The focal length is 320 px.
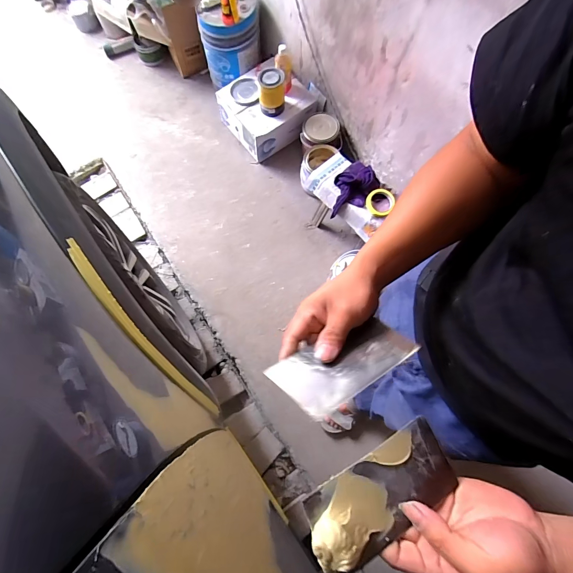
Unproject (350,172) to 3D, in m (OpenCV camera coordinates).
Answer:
(0.225, -0.409, 1.182)

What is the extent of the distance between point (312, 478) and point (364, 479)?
1004 millimetres

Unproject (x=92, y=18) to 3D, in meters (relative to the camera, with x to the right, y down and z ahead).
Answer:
(-1.059, -1.451, 1.679)

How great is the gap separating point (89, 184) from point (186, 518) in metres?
1.609

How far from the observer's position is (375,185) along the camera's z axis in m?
1.157

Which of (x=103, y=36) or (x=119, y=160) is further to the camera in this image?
(x=103, y=36)

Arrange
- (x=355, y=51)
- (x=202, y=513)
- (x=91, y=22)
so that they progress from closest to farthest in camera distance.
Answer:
(x=202, y=513) < (x=355, y=51) < (x=91, y=22)

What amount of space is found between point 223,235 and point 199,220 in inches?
5.47

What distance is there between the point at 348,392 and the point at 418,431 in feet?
0.216

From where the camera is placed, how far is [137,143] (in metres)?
1.524

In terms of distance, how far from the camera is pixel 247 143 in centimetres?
149.3

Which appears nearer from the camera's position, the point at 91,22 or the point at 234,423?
the point at 234,423

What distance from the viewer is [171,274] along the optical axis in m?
1.348

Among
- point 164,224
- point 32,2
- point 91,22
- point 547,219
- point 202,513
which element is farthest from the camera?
point 32,2

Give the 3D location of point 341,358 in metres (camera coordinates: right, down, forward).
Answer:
(0.053, 0.073, 0.324)

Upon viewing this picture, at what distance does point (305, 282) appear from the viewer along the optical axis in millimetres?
1331

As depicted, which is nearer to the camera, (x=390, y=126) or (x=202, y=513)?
(x=202, y=513)

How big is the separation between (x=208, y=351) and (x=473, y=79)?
1.154 metres

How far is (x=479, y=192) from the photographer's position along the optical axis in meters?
0.362

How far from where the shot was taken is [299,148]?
1549mm

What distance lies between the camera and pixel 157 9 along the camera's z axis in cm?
146.1

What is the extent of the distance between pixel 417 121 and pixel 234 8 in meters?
0.876

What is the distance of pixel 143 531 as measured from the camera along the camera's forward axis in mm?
220
